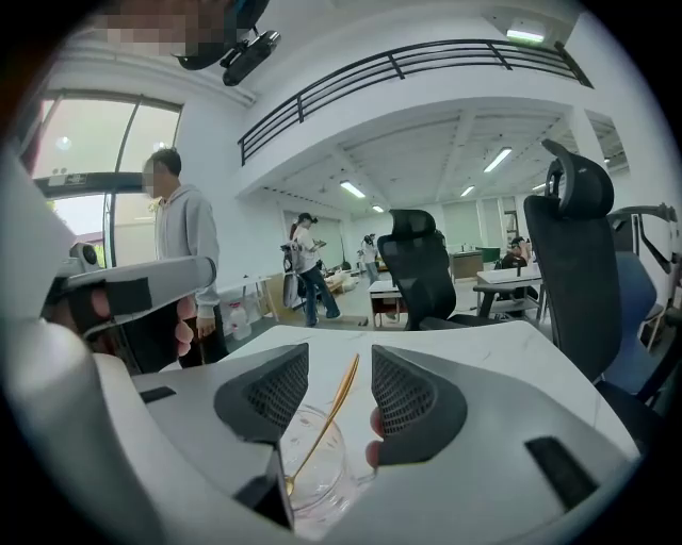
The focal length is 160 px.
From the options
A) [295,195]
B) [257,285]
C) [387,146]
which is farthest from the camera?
[295,195]

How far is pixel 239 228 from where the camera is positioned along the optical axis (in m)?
2.575

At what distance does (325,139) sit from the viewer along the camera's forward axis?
1.598 metres

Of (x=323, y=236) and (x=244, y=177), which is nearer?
(x=244, y=177)

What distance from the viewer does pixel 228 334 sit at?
2041 mm

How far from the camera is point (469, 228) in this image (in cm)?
442.3

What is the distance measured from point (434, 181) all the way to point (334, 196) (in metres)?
2.712

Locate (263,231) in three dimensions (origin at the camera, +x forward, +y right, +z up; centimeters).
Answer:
(306.4, -158.9, 78.7)

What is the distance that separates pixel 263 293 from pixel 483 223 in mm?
6533

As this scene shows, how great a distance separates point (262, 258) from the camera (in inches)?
118.13

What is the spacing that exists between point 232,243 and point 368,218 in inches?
177.10

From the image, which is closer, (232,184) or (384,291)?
(384,291)

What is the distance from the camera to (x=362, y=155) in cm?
238.0

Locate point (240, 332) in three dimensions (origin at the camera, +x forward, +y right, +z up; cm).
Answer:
(192.5, -139.5, -87.2)

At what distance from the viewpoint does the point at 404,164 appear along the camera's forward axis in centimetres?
271.4

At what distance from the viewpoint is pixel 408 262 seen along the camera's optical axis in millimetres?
808

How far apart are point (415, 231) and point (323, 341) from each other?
2.388 feet

